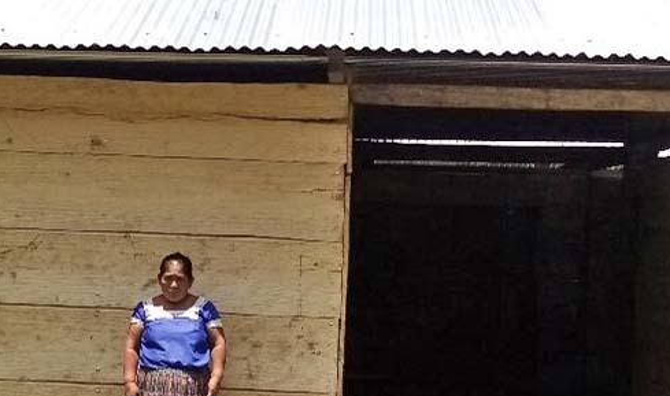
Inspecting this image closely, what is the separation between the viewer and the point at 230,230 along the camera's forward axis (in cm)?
593

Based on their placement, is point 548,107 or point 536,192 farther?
point 536,192

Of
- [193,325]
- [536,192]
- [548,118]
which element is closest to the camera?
[193,325]

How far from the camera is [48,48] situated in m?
5.43

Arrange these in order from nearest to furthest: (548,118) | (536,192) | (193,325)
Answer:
(193,325)
(548,118)
(536,192)

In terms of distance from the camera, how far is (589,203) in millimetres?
10175

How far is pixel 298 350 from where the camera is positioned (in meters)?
5.90

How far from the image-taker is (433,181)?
1026 centimetres

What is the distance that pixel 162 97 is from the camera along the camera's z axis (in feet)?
19.5

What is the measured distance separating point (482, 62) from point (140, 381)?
220cm

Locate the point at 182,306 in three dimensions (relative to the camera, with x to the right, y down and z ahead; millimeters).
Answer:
(-737, 524, 5670)

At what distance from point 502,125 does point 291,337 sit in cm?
330

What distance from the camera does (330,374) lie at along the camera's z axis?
5896 millimetres

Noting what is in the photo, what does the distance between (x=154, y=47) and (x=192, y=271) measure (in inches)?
45.2

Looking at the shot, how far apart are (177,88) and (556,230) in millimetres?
5164

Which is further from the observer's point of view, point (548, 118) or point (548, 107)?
point (548, 118)

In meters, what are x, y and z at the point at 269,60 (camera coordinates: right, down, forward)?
(-0.32, -0.65, 5.64)

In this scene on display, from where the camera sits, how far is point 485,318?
10.3 m

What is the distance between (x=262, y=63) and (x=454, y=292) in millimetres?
4977

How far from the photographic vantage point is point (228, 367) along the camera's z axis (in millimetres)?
5907

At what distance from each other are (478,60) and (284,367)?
1.79 m

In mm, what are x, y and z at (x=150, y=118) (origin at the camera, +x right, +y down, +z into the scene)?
(-939, -404, 5951)

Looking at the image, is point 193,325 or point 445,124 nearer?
point 193,325
